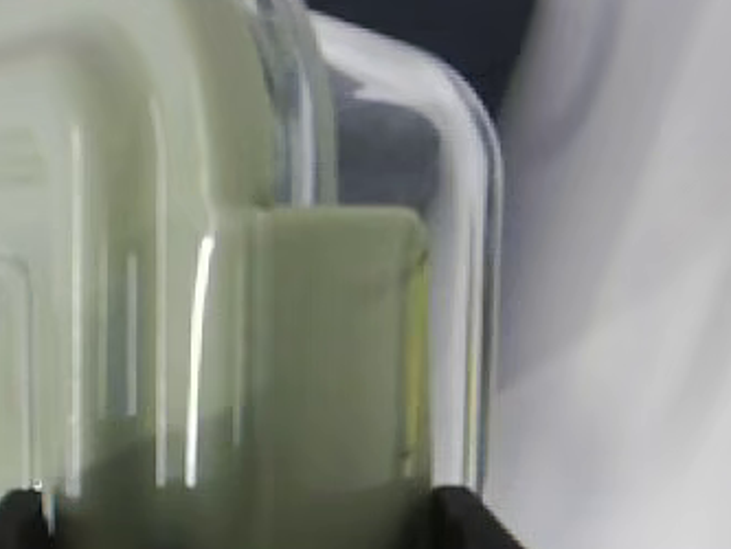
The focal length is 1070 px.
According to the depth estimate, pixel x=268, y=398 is 91 millimeters from the camera.
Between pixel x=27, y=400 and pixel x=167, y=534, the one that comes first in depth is pixel x=167, y=534.
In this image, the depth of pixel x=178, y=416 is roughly 93 millimeters.
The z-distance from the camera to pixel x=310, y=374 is 92 millimeters.
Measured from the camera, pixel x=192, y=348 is 91 millimeters away.
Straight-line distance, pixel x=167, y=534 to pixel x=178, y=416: 11 millimeters.
